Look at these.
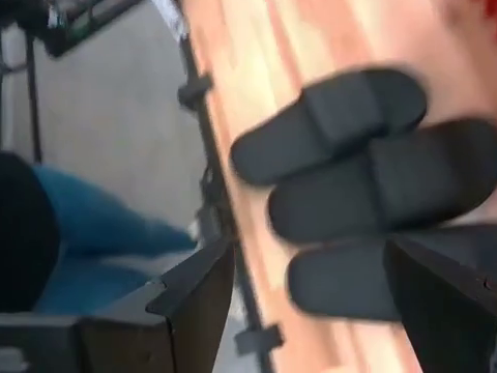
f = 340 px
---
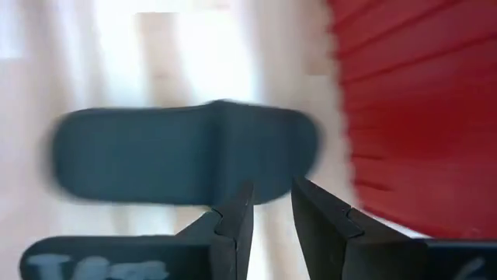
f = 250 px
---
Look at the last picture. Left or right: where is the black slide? left
